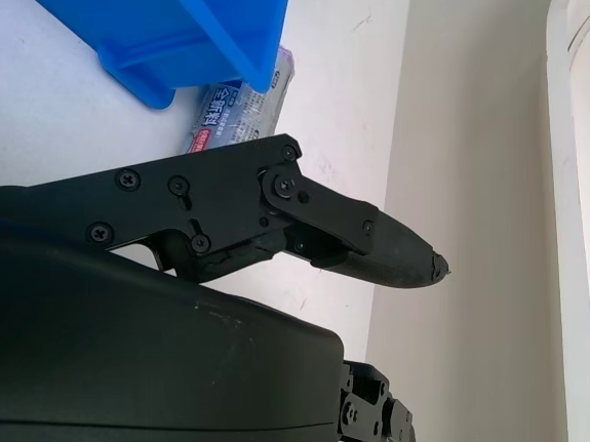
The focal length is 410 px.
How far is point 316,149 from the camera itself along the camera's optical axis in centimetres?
43.2

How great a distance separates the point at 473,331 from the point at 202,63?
0.578 m

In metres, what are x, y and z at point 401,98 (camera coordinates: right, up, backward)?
(0.209, 0.238, -0.783)

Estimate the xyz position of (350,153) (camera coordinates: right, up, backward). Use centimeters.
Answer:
(7.2, 8.7, -52.0)

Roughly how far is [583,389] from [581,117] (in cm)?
50.4

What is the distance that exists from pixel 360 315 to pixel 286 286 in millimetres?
210

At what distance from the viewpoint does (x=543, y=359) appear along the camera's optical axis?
575 millimetres

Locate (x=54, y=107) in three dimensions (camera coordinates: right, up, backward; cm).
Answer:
(-10.6, 5.0, -18.4)

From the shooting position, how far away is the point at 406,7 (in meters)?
0.845

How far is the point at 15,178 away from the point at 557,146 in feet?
2.389

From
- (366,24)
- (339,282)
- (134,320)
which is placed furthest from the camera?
(366,24)

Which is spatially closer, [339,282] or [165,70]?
[165,70]

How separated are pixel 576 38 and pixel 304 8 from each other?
65.1cm

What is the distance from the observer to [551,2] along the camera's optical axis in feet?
2.428

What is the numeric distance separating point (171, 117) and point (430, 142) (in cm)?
60.1

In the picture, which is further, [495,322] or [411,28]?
[411,28]

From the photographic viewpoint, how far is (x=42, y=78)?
0.180m

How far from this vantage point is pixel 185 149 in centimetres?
24.7

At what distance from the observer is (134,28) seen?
18.0cm

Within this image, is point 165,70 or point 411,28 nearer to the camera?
point 165,70

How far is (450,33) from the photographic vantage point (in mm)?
811

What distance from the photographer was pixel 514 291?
0.619 metres

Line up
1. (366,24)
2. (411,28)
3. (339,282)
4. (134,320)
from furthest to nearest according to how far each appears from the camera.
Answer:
(411,28) > (366,24) > (339,282) > (134,320)
